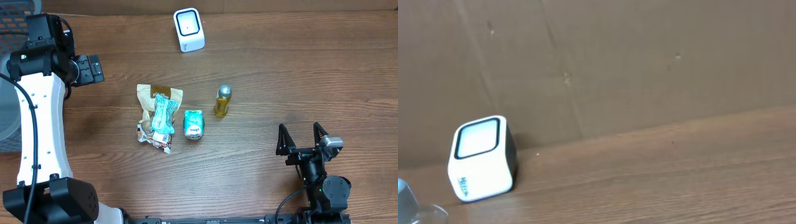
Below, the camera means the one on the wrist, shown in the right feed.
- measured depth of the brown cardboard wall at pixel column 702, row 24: 0.553 meters
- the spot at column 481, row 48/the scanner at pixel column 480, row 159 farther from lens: The spot at column 481, row 48
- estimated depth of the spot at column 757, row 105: 0.582 meters
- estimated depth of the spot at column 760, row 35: 0.543 meters
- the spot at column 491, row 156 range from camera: 0.525 meters
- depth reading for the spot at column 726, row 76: 0.575 meters
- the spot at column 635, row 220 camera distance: 0.398 meters
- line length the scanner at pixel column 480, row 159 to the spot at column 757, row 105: 0.449 meters
